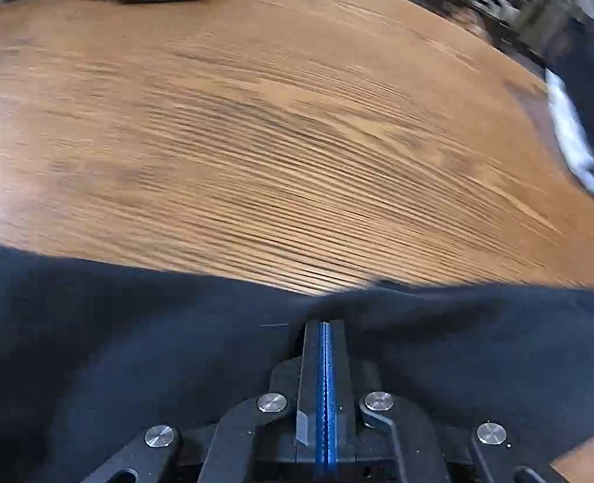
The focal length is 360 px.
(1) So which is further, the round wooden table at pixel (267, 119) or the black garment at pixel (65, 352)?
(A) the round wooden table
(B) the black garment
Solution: A
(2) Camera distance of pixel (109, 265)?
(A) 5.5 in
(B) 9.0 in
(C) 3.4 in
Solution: A
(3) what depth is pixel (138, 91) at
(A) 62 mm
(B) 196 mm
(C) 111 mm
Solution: B
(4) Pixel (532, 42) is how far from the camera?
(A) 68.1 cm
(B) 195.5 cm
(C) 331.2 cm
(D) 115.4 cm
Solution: B
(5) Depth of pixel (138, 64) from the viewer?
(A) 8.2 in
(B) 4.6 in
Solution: A
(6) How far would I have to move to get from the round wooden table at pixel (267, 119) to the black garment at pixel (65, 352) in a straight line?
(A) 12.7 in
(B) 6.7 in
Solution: B
